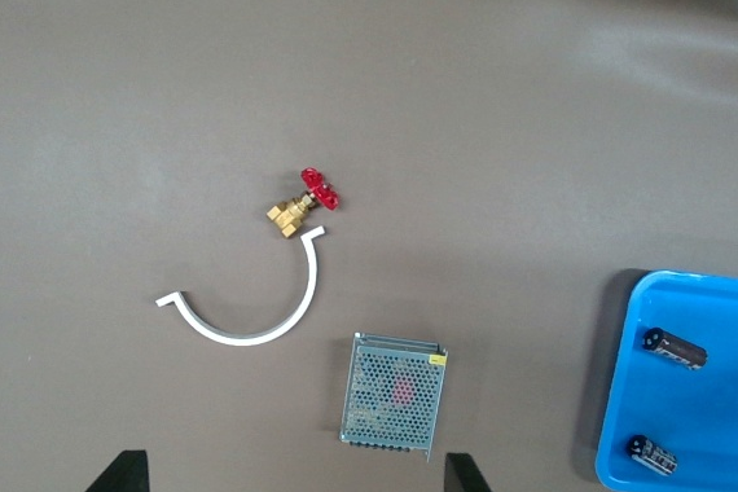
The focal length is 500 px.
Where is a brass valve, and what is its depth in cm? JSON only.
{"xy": [288, 214], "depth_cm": 53.4}
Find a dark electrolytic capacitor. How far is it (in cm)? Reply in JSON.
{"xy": [658, 342], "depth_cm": 56.4}
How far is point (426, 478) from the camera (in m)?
0.607
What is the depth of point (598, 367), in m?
0.596
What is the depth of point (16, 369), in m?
0.570
